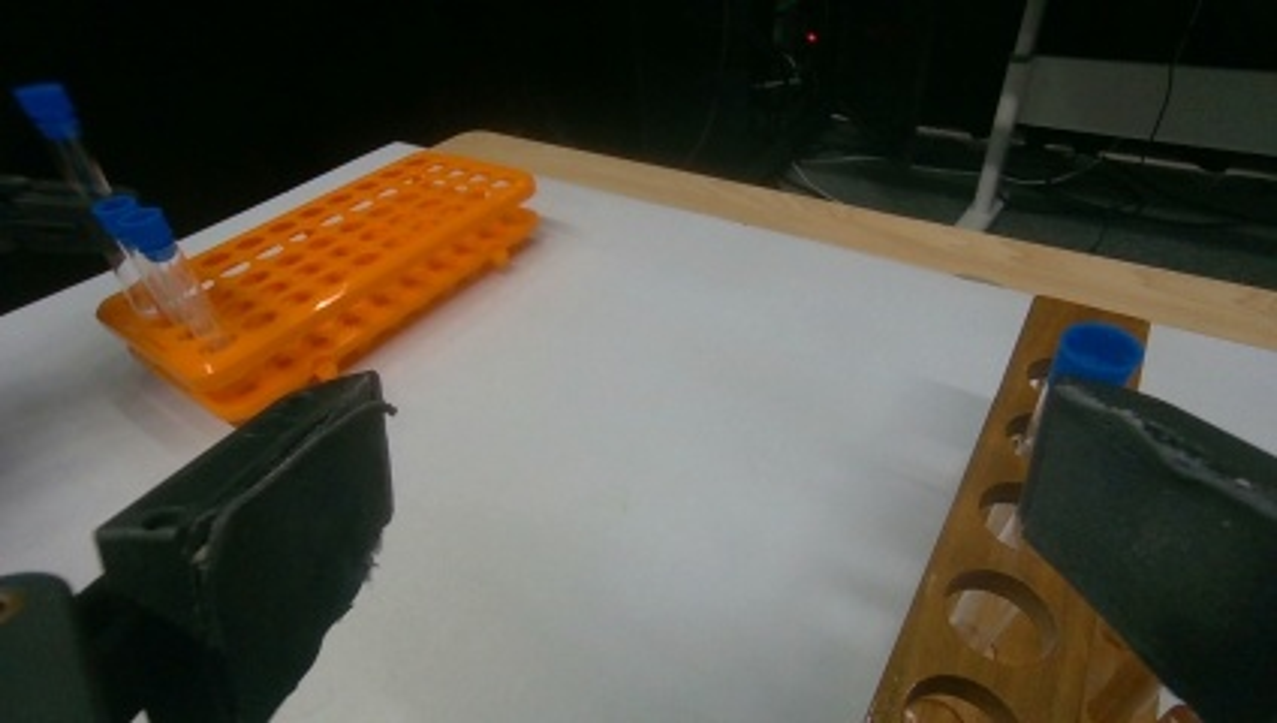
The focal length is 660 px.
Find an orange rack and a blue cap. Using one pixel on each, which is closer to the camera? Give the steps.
Orange rack: at (320, 278), depth ≈ 36.5 cm
Blue cap: at (1100, 350), depth ≈ 15.0 cm
Comparison: 15.0 < 36.5
Closer: blue cap
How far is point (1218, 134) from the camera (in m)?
1.29
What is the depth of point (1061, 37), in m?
1.42
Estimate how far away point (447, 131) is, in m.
1.52
